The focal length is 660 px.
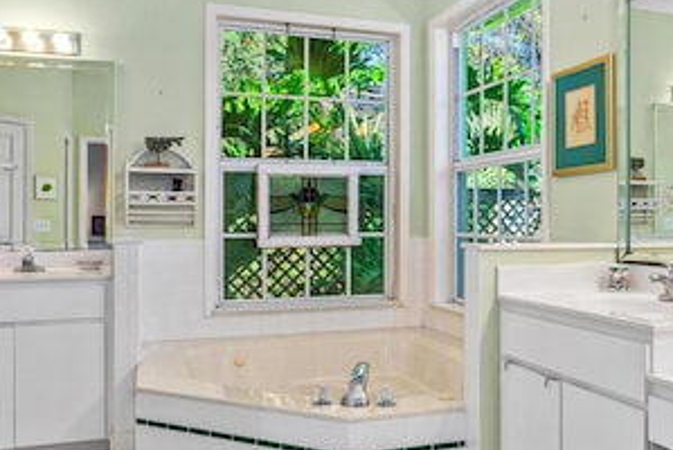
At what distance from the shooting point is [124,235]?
367 centimetres

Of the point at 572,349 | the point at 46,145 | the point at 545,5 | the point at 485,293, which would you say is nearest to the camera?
the point at 572,349

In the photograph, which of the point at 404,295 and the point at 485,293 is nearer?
the point at 485,293

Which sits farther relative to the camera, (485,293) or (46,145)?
(46,145)

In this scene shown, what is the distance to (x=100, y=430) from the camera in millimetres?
3343

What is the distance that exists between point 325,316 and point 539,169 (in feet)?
5.11

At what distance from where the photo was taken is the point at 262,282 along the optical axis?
3.99 meters

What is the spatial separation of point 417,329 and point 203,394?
1.72 m

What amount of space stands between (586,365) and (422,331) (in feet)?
6.88

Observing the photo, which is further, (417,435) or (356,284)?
(356,284)

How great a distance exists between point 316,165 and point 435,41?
1049 millimetres

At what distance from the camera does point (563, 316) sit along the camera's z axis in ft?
6.67

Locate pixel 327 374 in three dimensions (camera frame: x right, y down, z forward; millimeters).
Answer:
(-43, 836, 3684)

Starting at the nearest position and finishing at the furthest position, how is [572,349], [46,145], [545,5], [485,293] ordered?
[572,349] → [485,293] → [545,5] → [46,145]

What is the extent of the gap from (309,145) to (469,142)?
965mm

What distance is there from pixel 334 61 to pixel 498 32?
1.03 m

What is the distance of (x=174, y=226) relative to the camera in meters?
3.74

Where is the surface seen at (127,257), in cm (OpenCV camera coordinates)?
(-104, 16, 334)

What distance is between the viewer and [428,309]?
13.4 ft

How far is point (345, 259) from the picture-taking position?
13.6ft

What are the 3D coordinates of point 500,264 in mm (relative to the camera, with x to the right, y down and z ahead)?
(603, 145, 2391)

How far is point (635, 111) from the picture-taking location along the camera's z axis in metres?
2.40

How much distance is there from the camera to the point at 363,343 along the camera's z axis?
378 cm
